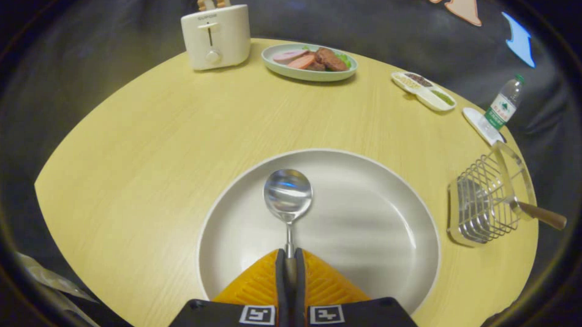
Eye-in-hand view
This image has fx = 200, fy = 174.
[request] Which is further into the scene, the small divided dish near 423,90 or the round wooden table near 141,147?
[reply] The small divided dish
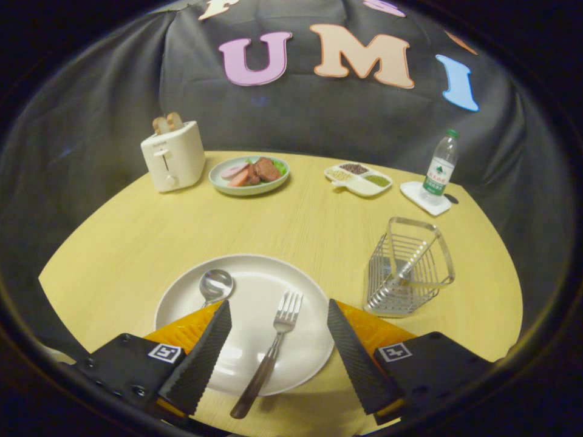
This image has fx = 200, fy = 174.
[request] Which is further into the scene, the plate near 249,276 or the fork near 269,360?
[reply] The plate
